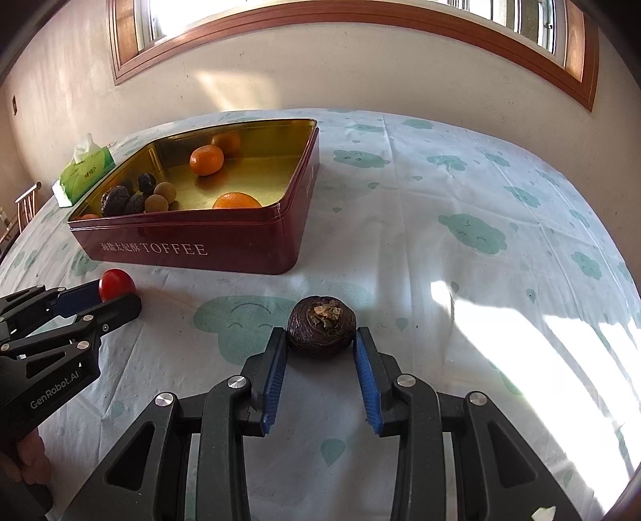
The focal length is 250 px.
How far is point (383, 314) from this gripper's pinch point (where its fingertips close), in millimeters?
39

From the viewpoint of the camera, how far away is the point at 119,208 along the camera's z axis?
0.170 m

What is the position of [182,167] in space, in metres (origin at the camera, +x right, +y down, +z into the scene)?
(-0.186, -0.143, 0.279)

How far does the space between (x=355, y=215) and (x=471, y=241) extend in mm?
101

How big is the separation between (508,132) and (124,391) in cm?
81.5

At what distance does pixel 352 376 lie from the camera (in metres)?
0.114

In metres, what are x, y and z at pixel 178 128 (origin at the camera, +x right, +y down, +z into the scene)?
(-0.331, -0.341, 0.442)

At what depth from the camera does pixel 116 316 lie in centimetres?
11.3

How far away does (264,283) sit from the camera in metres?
0.154

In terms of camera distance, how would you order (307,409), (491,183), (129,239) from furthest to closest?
(491,183), (129,239), (307,409)

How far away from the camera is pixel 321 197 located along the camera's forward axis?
0.213m

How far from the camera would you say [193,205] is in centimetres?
21.5

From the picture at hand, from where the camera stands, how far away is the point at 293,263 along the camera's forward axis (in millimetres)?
162

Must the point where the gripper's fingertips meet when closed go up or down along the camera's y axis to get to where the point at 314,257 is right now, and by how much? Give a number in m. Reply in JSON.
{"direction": "up", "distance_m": 0.046}

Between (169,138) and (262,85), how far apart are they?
1.325ft

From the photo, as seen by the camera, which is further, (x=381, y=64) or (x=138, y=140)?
(x=138, y=140)

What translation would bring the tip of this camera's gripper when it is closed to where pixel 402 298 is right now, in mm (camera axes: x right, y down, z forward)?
(50, -21, 13)

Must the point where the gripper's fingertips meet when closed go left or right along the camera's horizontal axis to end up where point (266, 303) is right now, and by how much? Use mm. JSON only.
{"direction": "left", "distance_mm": 32}

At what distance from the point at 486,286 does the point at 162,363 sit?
219 millimetres

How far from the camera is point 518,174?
0.281 metres

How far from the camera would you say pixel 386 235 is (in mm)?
178

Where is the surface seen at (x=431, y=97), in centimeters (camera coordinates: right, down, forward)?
(26.9, -41.6, 43.4)

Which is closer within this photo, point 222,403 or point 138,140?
point 222,403

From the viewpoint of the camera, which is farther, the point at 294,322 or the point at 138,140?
the point at 138,140

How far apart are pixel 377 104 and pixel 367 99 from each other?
0.089 feet

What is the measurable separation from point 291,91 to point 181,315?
608 mm

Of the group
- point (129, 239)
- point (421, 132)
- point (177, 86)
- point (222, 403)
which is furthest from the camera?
point (177, 86)
